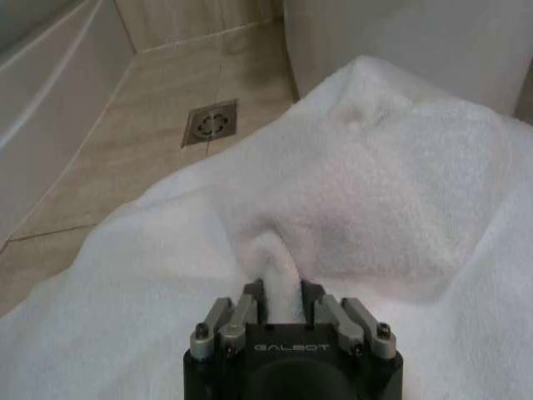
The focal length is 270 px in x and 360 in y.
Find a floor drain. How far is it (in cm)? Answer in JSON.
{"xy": [210, 124], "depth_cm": 49.0}
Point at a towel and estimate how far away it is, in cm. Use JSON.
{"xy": [351, 209], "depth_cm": 19.6}
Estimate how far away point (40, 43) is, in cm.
47.4
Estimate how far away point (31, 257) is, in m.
0.36
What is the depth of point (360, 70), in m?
0.24
